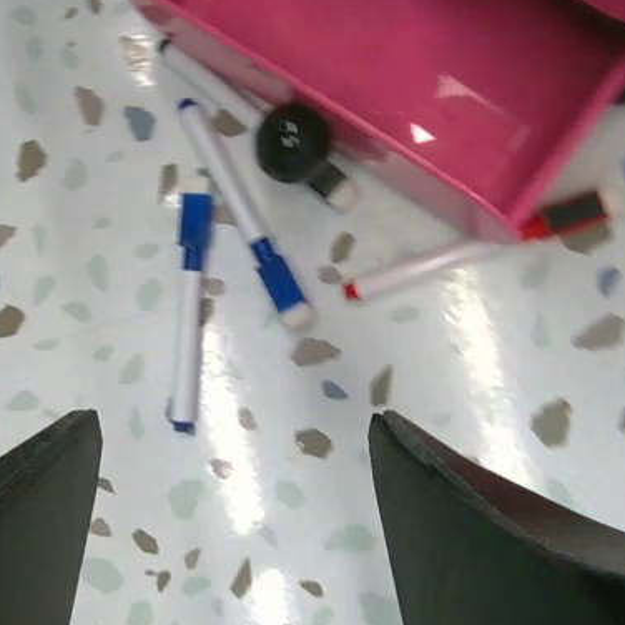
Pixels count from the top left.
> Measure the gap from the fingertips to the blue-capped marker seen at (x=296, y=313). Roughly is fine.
Roughly 13 centimeters.
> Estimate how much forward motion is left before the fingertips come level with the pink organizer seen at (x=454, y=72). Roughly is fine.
Roughly 17 centimeters.
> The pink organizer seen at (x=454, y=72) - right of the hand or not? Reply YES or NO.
YES
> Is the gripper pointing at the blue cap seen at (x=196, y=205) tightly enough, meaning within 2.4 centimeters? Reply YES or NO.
NO
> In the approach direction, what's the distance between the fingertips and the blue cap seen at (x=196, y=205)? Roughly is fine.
14 centimeters along the approach axis.
